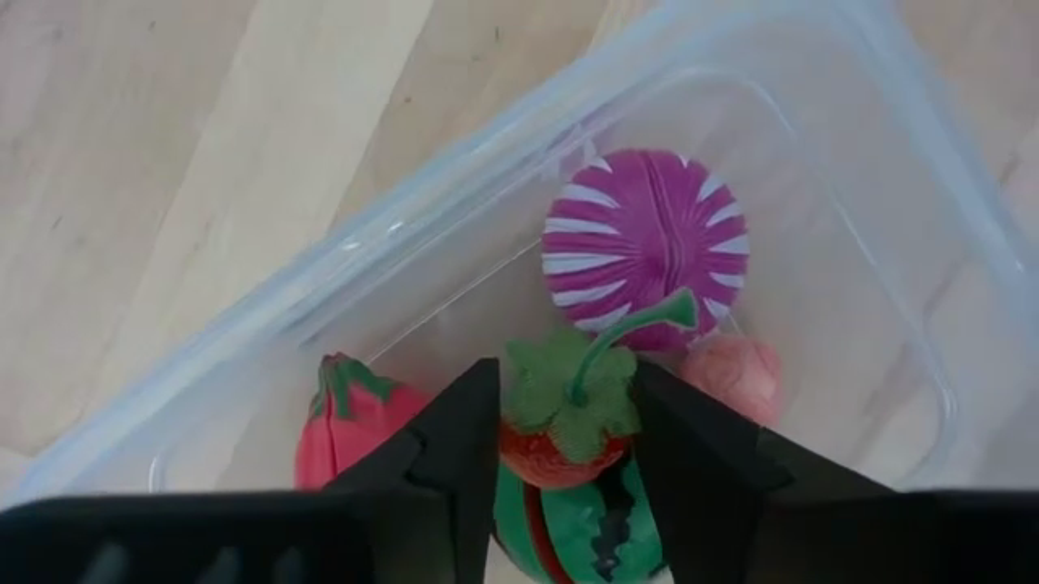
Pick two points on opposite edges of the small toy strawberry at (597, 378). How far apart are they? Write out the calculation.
Physical size ~ 2.4 cm
Edge pixels: (584, 335), (622, 454)
Apparent size = sqrt((622 - 584)**2 + (454 - 335)**2) = 125 px
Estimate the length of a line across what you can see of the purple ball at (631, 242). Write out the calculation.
Physical size ~ 5.1 cm
Edge pixels: (549, 212), (742, 283)
Apparent size = sqrt((742 - 549)**2 + (283 - 212)**2) = 206 px
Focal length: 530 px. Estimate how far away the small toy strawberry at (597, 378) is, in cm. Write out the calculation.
Depth = focal length * physical size / apparent size = 530 * 2.4 / 125 = 10.2 cm
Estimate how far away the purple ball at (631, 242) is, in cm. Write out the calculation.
Depth = focal length * physical size / apparent size = 530 * 5.1 / 206 = 13.1 cm
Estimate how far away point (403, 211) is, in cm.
16.4
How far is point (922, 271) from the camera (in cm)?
17.3
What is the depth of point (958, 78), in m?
0.166
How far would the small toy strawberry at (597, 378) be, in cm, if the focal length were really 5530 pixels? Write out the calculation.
Depth = focal length * physical size / apparent size = 5530 * 2.4 / 125 = 106.2 cm
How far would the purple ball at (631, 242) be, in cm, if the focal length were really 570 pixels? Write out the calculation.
Depth = focal length * physical size / apparent size = 570 * 5.1 / 206 = 14.1 cm
